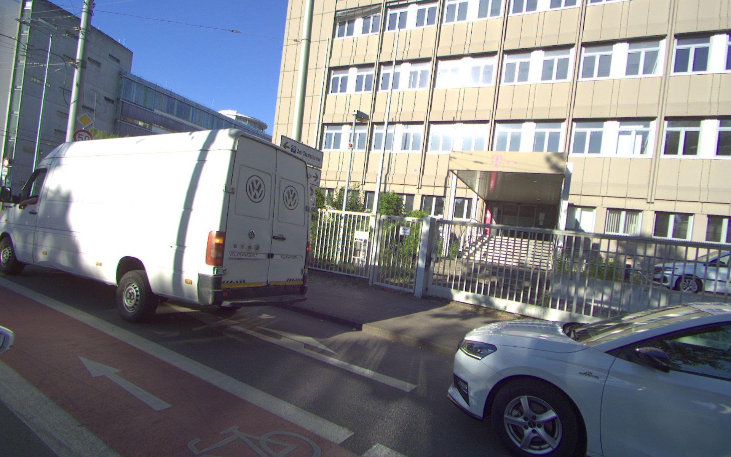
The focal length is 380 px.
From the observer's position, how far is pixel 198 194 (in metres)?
4.61

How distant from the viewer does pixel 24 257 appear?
21.6 ft

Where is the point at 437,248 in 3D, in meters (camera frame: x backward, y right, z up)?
(-9.73, 1.83, -0.25)

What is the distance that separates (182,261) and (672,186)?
85.5ft

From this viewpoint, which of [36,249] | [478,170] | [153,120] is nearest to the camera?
[36,249]

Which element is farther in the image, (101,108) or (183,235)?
(101,108)

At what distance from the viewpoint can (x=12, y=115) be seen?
48309mm

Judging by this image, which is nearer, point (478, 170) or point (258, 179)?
point (258, 179)

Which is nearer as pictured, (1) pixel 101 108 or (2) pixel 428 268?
(2) pixel 428 268

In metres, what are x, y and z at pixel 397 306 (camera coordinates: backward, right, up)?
(-8.26, 0.66, -1.43)

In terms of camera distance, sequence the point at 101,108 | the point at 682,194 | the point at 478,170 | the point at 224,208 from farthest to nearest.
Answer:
the point at 101,108
the point at 682,194
the point at 478,170
the point at 224,208

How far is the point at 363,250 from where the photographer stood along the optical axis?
1083 cm

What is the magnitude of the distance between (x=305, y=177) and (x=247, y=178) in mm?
1224

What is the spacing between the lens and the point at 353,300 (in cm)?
851

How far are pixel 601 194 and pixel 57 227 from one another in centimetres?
2559

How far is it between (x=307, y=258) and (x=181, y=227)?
189 centimetres

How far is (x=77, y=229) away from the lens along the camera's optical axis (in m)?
5.77

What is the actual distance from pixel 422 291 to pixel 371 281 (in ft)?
5.39

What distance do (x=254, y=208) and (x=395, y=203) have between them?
69.5 feet

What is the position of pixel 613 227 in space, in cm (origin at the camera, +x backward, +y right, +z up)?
(-2294, 1506, 66)

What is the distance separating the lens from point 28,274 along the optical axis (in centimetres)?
740

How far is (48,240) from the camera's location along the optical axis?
6152mm

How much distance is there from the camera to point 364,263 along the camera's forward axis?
11.0 m
